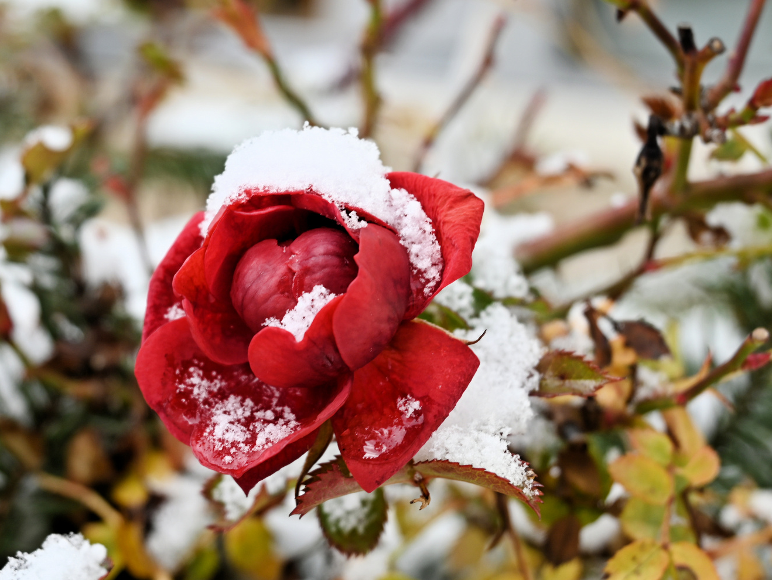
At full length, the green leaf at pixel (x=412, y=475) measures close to 0.04 meters.
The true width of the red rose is 0.06 meters.
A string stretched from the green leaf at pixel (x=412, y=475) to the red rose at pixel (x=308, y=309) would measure 0.04 meters.
